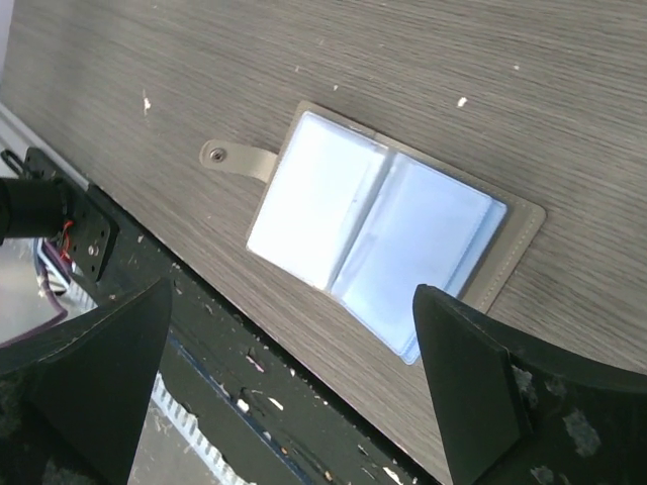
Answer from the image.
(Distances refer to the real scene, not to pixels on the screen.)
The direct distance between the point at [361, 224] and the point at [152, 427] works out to 28.8cm.
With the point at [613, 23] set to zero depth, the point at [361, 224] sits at 5.6cm.
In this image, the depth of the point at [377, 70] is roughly 26.0cm.
